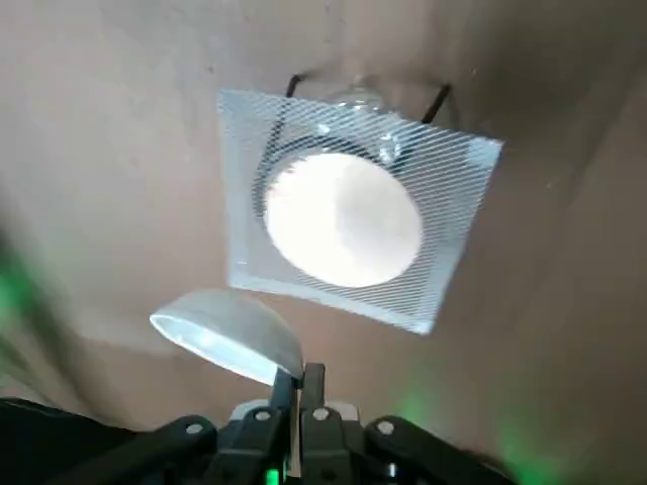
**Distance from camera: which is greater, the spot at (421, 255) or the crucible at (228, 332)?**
That would be the spot at (421, 255).

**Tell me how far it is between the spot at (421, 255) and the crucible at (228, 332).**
Straight line: 0.108 m.

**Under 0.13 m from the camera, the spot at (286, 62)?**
nope

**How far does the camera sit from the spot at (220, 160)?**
The spot at (220, 160) sits about 0.350 m away.

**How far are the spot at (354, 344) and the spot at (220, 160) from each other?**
I'd say 0.258 m.

